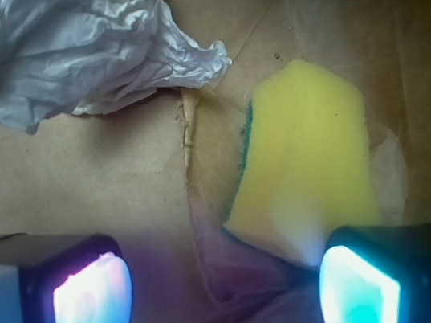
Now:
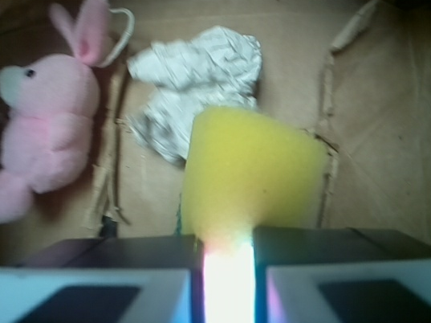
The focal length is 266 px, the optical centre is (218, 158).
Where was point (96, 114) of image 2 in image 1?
out of view
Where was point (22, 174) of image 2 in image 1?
out of view
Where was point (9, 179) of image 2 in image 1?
out of view
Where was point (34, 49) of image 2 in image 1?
out of view
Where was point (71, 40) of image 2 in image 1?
out of view
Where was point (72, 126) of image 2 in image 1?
out of view
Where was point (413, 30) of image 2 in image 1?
out of view
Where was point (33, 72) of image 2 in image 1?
out of view
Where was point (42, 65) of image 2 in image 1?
out of view
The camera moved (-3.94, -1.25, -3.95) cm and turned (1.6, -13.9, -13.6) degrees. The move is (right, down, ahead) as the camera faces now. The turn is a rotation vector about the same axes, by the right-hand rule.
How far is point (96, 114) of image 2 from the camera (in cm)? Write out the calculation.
In image 1: out of view, so can't triangulate
Estimated depth ≈ 13.6 cm
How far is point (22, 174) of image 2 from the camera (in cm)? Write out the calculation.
In image 1: out of view, so can't triangulate
Estimated depth ≈ 11.0 cm
